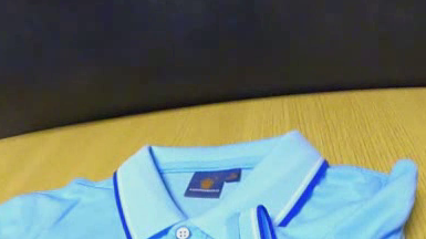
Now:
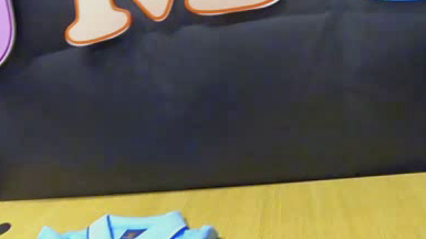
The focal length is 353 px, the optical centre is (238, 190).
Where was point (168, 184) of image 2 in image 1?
[245, 90]
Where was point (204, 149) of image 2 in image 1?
[320, 34]
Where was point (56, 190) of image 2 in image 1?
[55, 119]
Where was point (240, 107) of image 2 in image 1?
out of view
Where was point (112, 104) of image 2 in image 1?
out of view
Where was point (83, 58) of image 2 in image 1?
out of view
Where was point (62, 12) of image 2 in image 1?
out of view
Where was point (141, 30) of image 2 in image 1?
out of view
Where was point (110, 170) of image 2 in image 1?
[146, 75]
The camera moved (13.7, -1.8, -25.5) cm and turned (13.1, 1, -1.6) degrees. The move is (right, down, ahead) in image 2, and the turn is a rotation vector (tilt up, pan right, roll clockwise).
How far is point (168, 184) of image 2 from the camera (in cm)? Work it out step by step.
Match in image 1: (245, 90)
Lens distortion: too large to triangulate
Depth by eye ≈ 63.8 cm
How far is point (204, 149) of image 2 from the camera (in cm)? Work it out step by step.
Match in image 1: (320, 34)
Lens distortion: too large to triangulate
Depth by eye ≈ 59.6 cm
